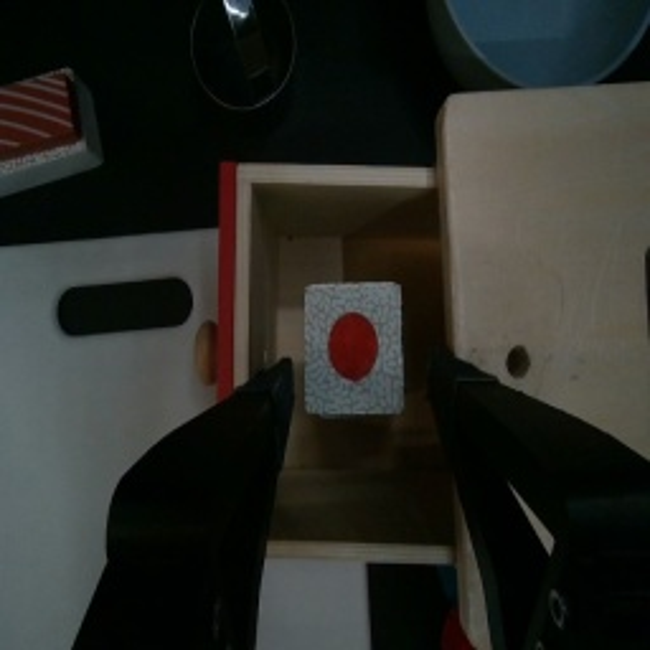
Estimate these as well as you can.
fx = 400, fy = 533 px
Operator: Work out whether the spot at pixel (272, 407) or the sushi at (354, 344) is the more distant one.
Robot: The sushi at (354, 344)
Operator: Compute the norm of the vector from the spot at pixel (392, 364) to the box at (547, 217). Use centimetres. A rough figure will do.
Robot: 7 cm
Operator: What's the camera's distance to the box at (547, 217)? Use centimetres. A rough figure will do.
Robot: 15 cm
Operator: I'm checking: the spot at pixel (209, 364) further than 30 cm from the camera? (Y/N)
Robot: N
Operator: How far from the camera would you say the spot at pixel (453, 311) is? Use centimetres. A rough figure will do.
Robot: 15 cm
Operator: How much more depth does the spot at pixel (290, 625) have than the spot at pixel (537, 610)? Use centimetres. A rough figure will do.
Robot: 17 cm
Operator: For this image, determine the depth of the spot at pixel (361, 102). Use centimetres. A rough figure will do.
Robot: 26 cm
